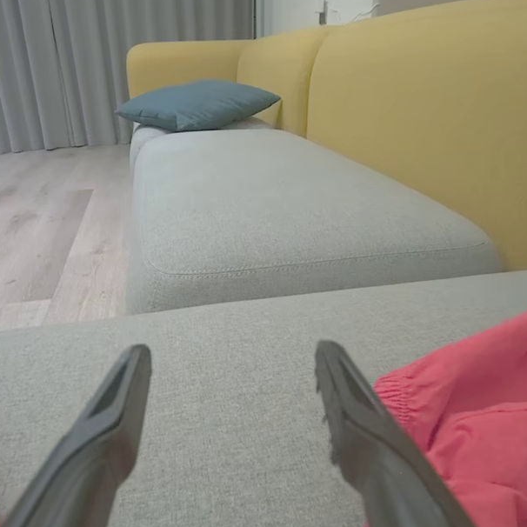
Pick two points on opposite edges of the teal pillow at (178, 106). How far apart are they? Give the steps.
Real size: about 64.8 cm
Opposite edges: (116, 111), (279, 99)
Apparent size = sqrt((279 - 116)^2 + (111 - 99)^2) = 163 px
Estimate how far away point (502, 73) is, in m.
0.648
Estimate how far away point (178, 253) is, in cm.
58.8
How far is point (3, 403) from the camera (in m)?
0.294
